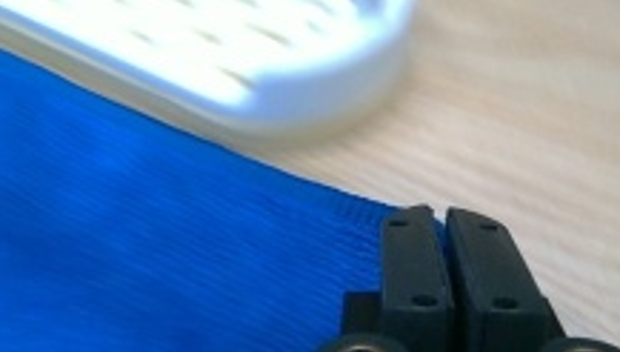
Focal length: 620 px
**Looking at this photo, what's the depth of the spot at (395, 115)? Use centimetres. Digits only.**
16.5

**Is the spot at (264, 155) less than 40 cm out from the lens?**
Yep.

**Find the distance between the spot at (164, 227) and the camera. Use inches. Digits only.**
5.8

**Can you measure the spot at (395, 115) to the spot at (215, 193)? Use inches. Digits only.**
2.0

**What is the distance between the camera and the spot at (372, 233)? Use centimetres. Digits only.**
13.5

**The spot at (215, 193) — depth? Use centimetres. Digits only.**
15.3

